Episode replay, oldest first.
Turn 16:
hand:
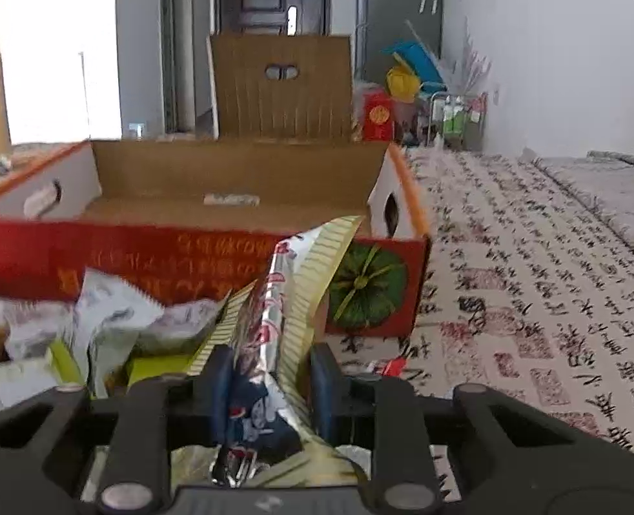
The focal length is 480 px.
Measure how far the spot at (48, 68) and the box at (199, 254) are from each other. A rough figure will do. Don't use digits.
three hundred two centimetres
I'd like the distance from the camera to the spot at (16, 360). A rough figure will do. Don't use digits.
twenty-two centimetres
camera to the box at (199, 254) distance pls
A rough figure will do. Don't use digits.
twenty-eight centimetres
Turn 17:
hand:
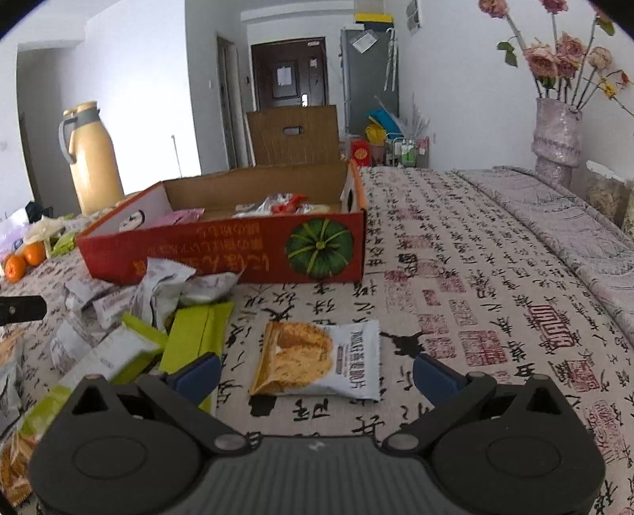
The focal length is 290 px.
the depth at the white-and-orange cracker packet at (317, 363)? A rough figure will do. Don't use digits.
thirteen centimetres
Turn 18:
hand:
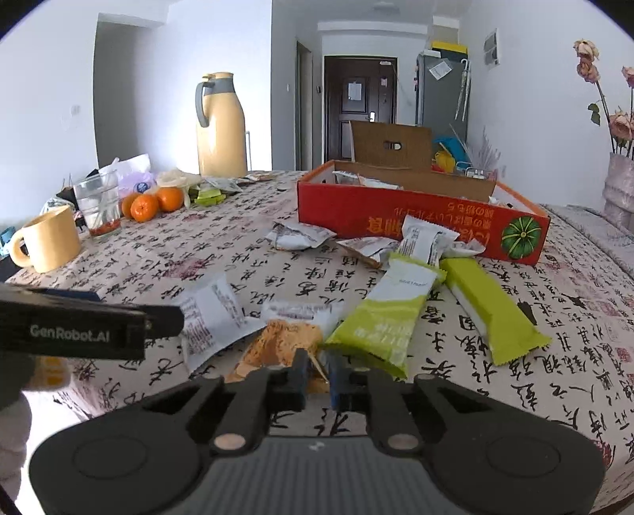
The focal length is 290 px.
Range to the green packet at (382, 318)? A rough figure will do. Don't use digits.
nineteen centimetres
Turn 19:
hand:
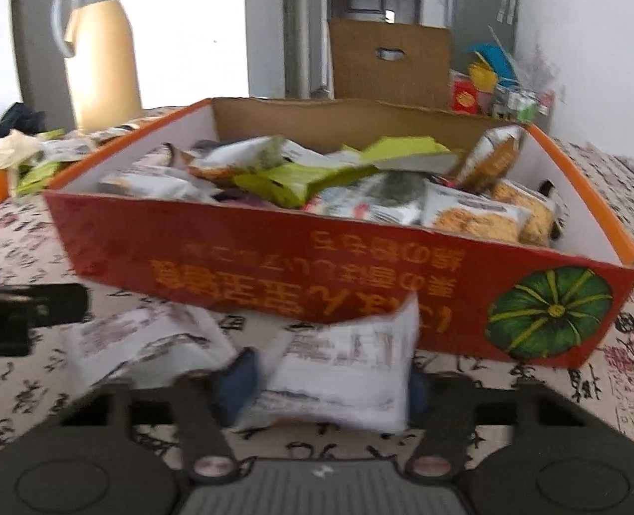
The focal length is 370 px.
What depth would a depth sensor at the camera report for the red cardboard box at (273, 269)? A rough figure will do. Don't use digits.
sixteen centimetres
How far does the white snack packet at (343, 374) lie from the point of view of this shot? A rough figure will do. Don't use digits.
thirteen centimetres
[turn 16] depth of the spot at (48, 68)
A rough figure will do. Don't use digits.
two hundred fifty-three centimetres
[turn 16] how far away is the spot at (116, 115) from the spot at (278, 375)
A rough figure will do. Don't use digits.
two hundred ninety-nine centimetres
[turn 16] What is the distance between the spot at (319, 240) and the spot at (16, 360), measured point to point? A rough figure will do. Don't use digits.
nineteen centimetres
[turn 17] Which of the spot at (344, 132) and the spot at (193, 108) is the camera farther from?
the spot at (344, 132)
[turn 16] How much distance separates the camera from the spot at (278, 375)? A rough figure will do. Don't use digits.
eleven centimetres
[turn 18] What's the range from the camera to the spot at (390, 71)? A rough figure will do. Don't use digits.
three hundred sixty-eight centimetres
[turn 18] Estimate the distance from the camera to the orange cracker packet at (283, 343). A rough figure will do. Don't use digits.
fifteen centimetres
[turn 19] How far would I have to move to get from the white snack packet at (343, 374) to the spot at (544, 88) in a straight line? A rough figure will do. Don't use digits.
two hundred twenty-three centimetres
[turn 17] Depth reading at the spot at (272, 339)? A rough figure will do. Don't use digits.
fifteen centimetres
